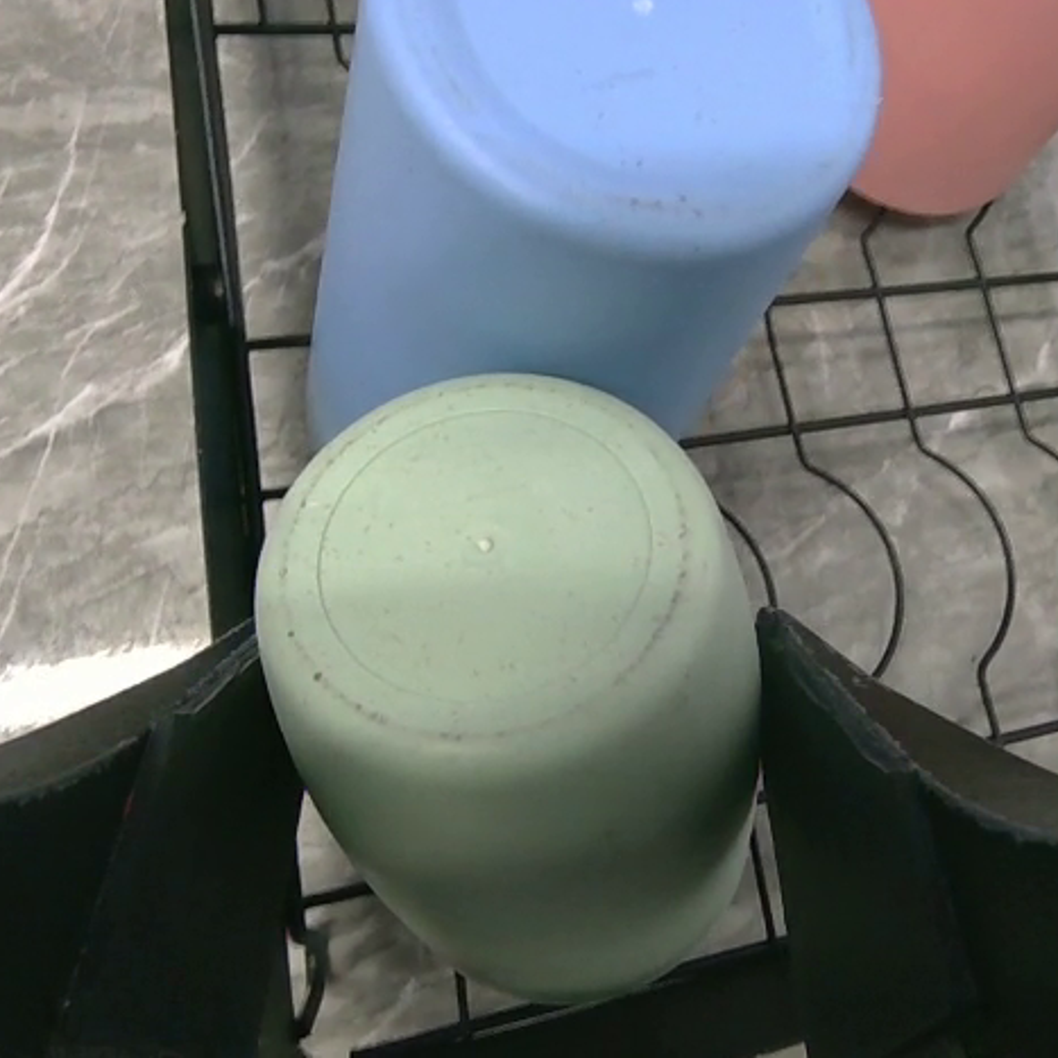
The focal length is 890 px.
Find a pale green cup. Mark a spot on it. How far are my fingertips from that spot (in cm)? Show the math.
Where the fingertips would meet: pixel (545, 626), depth ≈ 14.9 cm
Pale green cup: pixel (506, 637), depth ≈ 9.9 cm
Forward = object depth − fingertip depth = 9.9 − 14.9 = -5.0 cm
Right of the fingertips ≈ -0.2 cm
Down from the fingertips ≈ -0.5 cm
Total distance = √(forward² + right² + down²) = √((-5.0)² + (-0.2)² + (-0.5)²) = 5.0 cm
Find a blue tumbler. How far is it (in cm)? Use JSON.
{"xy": [596, 161], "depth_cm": 9.1}
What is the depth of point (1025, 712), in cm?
25.6
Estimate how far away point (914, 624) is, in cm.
25.6
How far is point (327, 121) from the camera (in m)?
0.256
